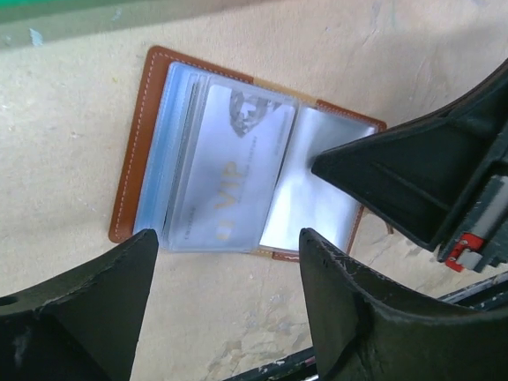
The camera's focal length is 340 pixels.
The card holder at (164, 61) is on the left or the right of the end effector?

Left.

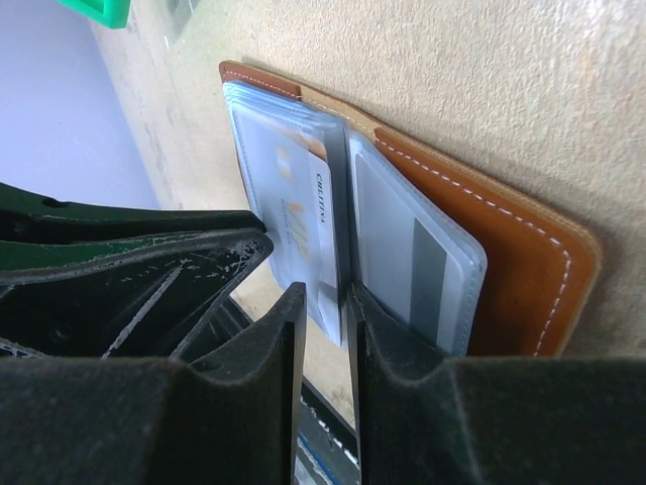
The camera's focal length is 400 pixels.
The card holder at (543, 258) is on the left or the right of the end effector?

Right.

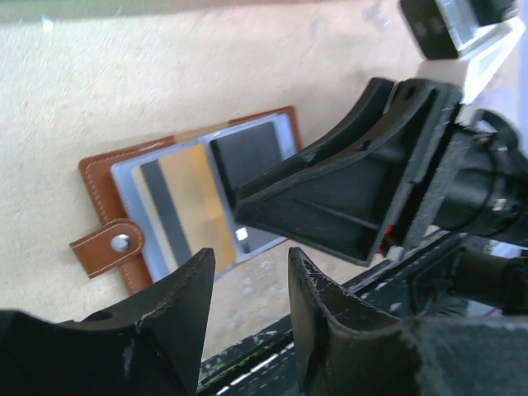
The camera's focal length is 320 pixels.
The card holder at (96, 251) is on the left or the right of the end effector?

Left.

